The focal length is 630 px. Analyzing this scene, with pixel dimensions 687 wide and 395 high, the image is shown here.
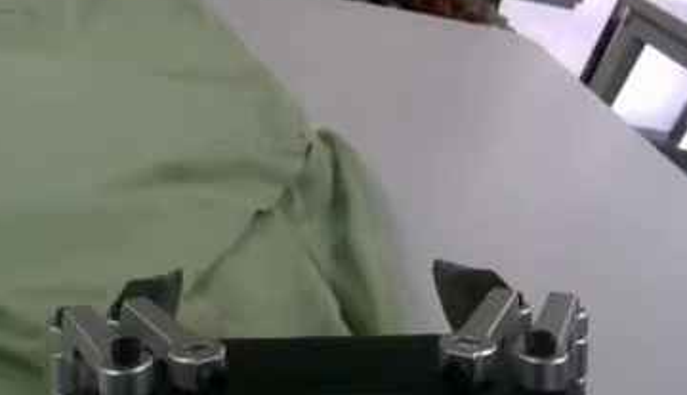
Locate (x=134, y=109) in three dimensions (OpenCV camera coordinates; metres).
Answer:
(-0.119, -0.050, 0.349)

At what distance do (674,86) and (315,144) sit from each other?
7.706 feet

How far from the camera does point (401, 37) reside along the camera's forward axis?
0.577 meters

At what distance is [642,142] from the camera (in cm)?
53.5

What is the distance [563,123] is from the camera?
0.522m

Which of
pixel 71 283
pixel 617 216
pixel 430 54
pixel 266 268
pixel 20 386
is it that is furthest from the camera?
pixel 430 54

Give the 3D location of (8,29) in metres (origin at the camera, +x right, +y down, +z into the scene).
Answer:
(-0.212, -0.106, 0.376)

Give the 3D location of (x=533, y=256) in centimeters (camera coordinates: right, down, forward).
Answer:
(10.1, 3.1, 35.2)

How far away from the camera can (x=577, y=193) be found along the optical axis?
0.428 meters

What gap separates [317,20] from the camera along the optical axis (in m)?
0.555

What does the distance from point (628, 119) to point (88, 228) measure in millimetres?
2447

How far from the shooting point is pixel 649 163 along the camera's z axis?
1.643ft

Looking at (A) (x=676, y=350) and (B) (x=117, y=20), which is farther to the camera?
(B) (x=117, y=20)

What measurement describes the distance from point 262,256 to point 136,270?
57mm

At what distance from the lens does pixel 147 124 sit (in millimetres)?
340

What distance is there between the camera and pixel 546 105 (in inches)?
21.20

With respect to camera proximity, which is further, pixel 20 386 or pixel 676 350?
pixel 676 350

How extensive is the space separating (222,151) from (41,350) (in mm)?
152

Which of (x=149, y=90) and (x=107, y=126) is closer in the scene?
(x=107, y=126)

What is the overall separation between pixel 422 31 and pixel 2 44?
0.382 m

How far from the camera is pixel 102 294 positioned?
23.8 centimetres

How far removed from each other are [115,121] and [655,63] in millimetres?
2329

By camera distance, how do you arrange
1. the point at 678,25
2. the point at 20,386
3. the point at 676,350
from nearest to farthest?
the point at 20,386 < the point at 676,350 < the point at 678,25
